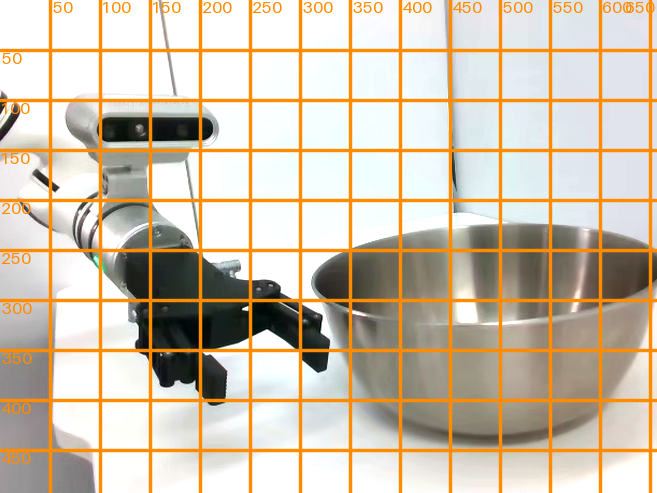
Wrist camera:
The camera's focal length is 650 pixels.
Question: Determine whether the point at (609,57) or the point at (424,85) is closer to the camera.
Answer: the point at (609,57)

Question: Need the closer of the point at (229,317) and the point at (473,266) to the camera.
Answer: the point at (229,317)

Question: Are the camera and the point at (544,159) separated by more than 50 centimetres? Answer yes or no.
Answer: yes

